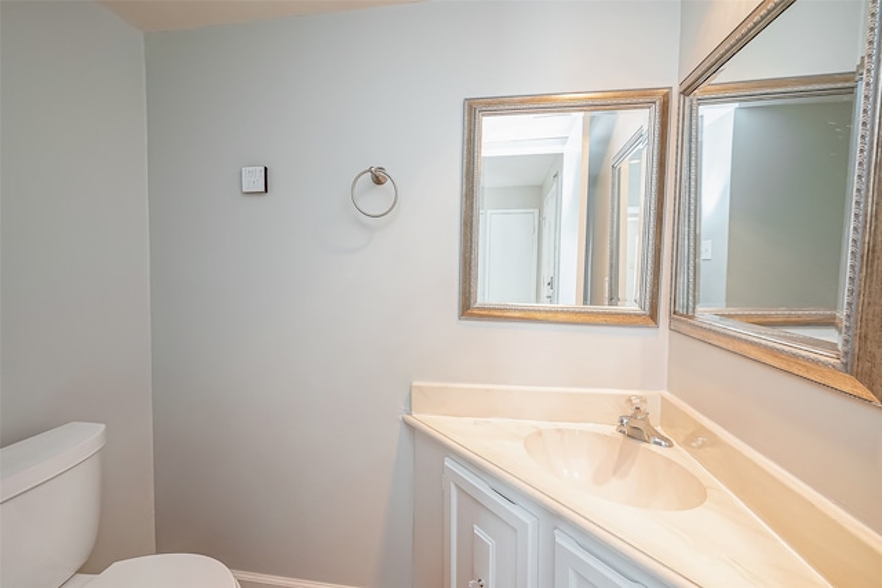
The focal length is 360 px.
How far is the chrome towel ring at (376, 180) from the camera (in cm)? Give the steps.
Opposite edges: (374, 166), (374, 219)
True span ≈ 19.4 cm
Span in the image = 219 − 166 = 53 px
Distance = focal length × true span ÷ span in the image = 360 × 19.4 ÷ 53 = 131.8 cm
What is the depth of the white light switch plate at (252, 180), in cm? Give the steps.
Opposite edges: (254, 165), (254, 194)
True span ≈ 11.2 cm
Span in the image = 194 − 165 = 29 px
Distance = focal length × true span ÷ span in the image = 360 × 11.2 ÷ 29 = 139.0 cm
